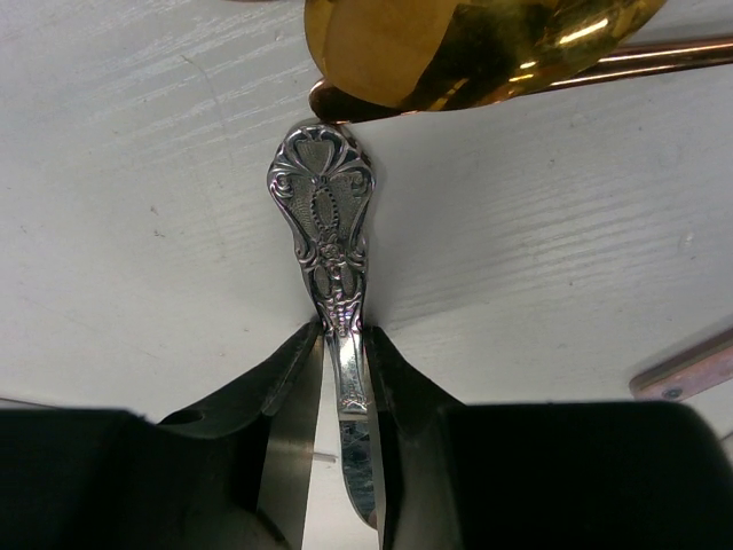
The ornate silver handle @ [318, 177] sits sixty millimetres from the gripper's fingertips.
